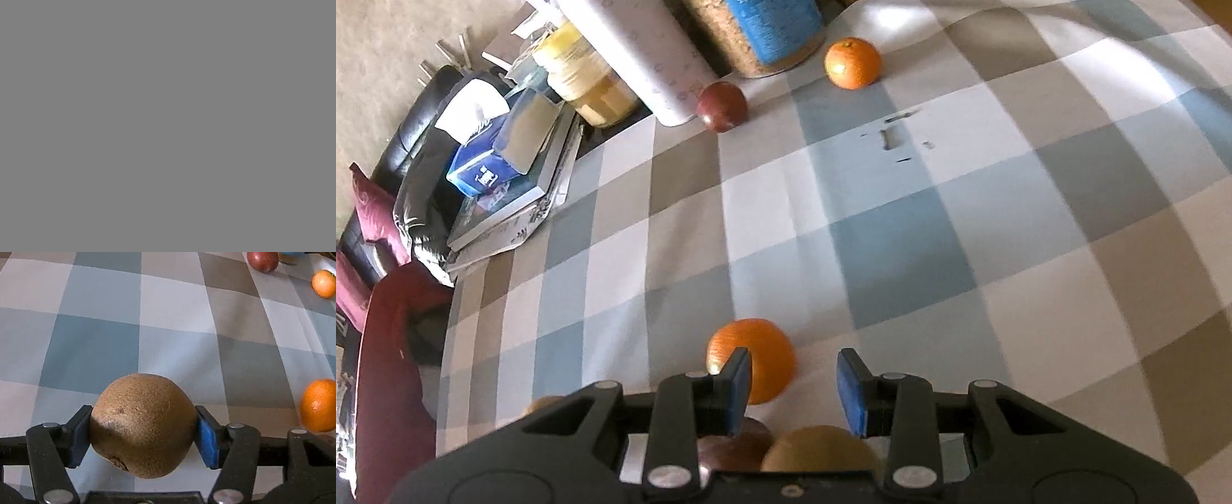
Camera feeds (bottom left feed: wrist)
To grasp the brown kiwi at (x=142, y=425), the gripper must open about 4.8 cm.
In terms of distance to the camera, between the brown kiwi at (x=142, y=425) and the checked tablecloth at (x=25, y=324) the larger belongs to the checked tablecloth.
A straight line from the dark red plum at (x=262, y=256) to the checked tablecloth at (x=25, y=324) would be 25.7 cm long.
